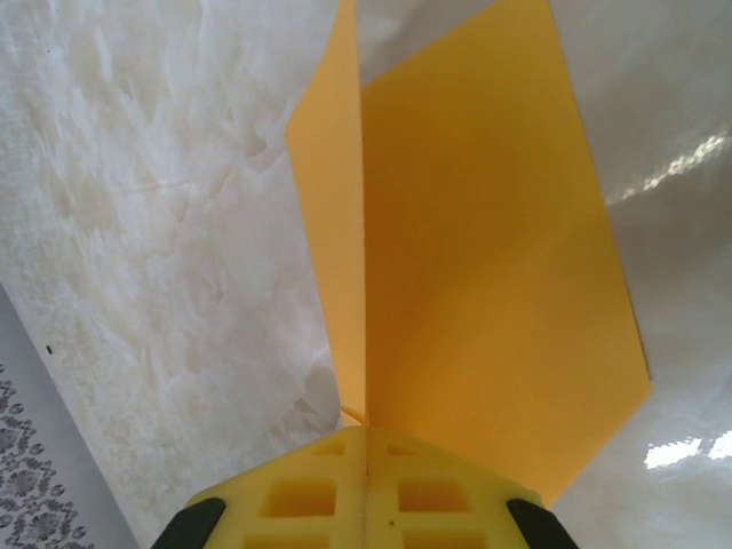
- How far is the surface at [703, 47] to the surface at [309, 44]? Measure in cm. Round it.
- Roughly 11 centimetres.
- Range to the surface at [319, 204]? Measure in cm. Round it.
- Roughly 16 centimetres.
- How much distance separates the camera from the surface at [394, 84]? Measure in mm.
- Roughly 127 millimetres.
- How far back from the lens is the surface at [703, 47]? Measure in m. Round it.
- Roughly 0.09 metres.
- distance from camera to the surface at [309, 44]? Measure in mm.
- Roughly 145 millimetres.
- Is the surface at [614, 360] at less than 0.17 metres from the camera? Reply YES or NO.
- YES.
